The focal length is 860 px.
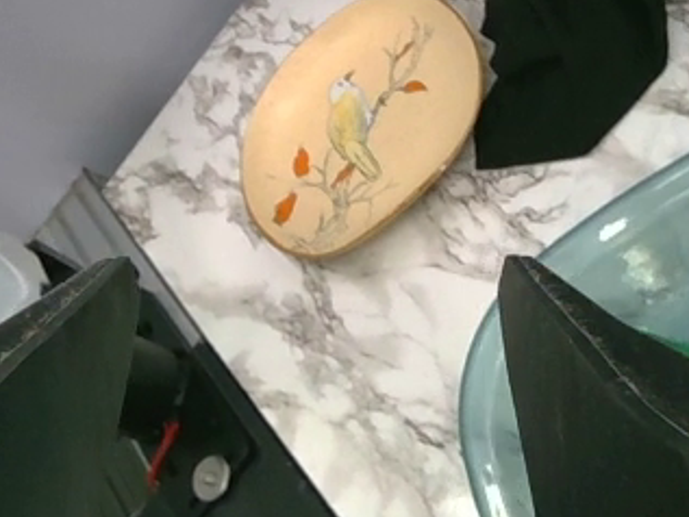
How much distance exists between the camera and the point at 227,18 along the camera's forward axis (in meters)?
0.805

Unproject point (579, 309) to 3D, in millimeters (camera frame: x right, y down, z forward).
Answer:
(31, 7, 115)

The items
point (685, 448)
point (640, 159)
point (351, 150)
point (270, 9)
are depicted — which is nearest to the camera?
point (685, 448)

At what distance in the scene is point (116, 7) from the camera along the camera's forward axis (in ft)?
2.450

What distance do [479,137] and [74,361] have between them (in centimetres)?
42.8

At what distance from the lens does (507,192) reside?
506 mm

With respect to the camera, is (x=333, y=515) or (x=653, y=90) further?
(x=333, y=515)

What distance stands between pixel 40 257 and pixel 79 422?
0.440 m

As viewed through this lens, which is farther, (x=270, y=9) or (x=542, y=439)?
(x=270, y=9)

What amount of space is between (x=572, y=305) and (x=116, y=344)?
0.229 feet

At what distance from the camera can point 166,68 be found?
80.0 cm

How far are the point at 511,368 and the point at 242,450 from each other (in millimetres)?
439

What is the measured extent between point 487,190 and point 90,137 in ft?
1.443

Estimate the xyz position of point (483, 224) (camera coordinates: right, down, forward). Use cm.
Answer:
(8.3, -2.1, 50.9)

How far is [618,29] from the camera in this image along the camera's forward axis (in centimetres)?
47.1

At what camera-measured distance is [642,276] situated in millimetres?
379

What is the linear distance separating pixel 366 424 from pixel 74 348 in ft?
1.330

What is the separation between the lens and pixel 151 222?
72.4cm

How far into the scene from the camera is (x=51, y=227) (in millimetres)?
818

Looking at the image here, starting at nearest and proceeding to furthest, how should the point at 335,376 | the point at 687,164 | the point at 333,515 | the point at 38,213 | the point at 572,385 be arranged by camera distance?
the point at 572,385, the point at 687,164, the point at 333,515, the point at 335,376, the point at 38,213

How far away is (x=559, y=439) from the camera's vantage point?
10.9 centimetres

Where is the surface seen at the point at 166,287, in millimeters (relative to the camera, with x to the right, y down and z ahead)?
(-140, 22, 676)

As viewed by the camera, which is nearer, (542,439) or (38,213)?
(542,439)
